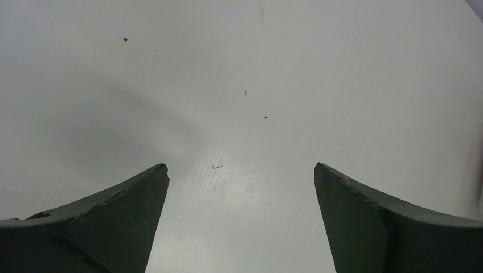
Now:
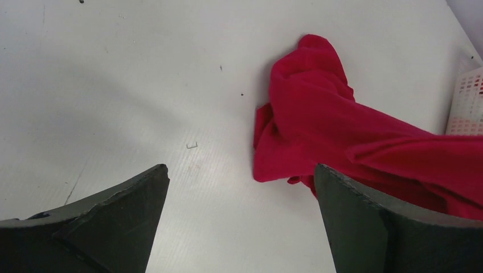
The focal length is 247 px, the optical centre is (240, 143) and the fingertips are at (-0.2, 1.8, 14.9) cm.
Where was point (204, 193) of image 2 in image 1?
[228, 212]
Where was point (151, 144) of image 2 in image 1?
[179, 163]
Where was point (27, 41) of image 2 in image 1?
[81, 74]
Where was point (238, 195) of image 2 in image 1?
[261, 215]
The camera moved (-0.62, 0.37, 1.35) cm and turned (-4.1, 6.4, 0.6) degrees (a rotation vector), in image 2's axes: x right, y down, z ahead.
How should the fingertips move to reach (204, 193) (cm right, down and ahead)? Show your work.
Match in image 1: (228, 212)
Lens distortion: small
Without the rotation = (228, 212) rotated by (4.1, -6.4, -0.6) degrees = (201, 194)
Shift in x = 201 − 204 = -3 px, too small to triangulate
Estimated depth ≈ 32.1 cm
Right of the camera = (x − centre x) × depth ÷ focal length = (204 − 240) × 32.1 ÷ 247 = -4.7 cm
Down from the camera = (y − centre y) × depth ÷ focal length = (193 − 143) × 32.1 ÷ 247 = 6.5 cm
Offset = (right, down, depth) − fingertips = (-4.7, 6.5, 32.1) − (-0.2, 1.8, 14.9) = (-4.5, 4.7, 17.2) cm
Is that point where the fingertips would close? no
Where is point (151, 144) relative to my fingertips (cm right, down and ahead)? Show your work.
Match in image 1: (179, 163)
Lens distortion: small
Without the rotation = (179, 163) rotated by (4.1, -6.4, -0.6) degrees = (149, 146)
Shift in x = 149 − 151 = -2 px, too small to triangulate
Estimated depth ≈ 28.6 cm
Right of the camera = (x − centre x) × depth ÷ focal length = (151 − 240) × 28.6 ÷ 247 = -10.3 cm
Down from the camera = (y − centre y) × depth ÷ focal length = (144 − 143) × 28.6 ÷ 247 = 0.1 cm
Offset = (right, down, depth) − fingertips = (-10.3, 0.1, 28.6) − (-0.2, 1.8, 14.9) = (-10.1, -1.7, 13.7) cm
Is that point where the fingertips would close? no
